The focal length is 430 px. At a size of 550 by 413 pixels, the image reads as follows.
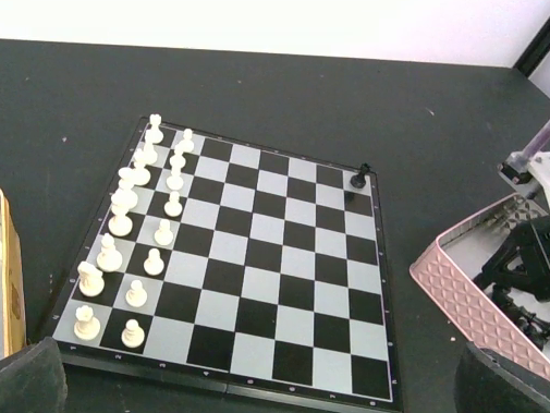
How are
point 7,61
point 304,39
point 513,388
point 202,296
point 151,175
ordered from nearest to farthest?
point 513,388, point 202,296, point 151,175, point 7,61, point 304,39

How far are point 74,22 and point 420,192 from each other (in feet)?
1.65

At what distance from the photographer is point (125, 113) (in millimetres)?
488

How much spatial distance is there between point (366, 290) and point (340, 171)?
15.4cm

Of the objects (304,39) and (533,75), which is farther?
(533,75)

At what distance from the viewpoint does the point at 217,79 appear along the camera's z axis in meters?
0.58

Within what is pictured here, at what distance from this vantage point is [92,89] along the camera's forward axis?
19.83 inches

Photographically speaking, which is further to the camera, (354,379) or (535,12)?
(535,12)

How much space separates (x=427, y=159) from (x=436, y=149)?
33 millimetres

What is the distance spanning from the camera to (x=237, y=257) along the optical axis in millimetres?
376

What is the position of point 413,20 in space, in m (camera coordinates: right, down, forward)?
(0.233, -0.314, 0.737)

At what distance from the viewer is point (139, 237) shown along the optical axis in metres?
0.36

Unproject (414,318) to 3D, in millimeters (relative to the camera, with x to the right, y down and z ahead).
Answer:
(130, 105, 400)

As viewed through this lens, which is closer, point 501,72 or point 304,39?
point 304,39

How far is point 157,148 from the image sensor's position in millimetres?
441

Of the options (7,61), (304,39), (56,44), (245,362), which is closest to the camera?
(245,362)

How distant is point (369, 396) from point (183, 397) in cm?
14.0

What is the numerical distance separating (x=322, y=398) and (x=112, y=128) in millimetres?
350

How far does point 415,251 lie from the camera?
45.9 centimetres

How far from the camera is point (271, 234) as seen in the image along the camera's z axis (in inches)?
15.84

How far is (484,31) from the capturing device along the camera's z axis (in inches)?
31.79

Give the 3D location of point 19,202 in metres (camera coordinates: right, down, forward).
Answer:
(-0.231, -0.004, 0.375)

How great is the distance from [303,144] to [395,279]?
201mm
